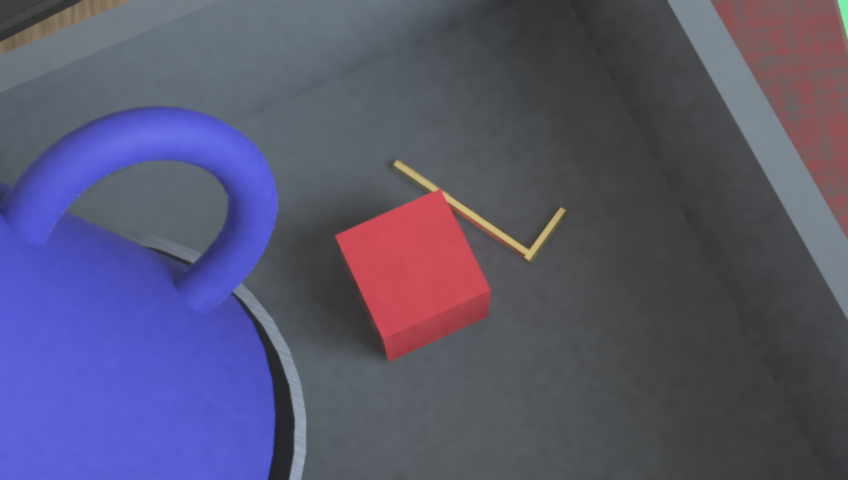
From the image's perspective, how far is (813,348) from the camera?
32.3 cm

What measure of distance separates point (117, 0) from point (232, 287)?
0.159 metres

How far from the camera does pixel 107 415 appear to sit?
243mm

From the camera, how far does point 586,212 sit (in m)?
0.378

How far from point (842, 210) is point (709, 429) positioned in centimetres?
7.6

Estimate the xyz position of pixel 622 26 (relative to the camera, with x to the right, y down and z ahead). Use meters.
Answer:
(0.053, -0.057, 0.358)

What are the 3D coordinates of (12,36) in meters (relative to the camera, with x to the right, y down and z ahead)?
(-0.123, -0.061, 0.401)

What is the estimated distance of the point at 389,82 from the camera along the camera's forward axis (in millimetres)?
391

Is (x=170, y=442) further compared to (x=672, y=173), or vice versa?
(x=672, y=173)

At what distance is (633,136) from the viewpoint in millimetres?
384

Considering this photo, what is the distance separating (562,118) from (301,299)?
0.300ft

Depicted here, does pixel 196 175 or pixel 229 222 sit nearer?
pixel 229 222

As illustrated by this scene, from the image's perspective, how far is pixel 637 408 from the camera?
0.362 meters

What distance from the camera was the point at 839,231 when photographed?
301mm

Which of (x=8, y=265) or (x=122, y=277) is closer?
(x=8, y=265)

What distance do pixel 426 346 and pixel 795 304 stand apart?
10.1 centimetres

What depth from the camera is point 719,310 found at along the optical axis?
0.370 meters
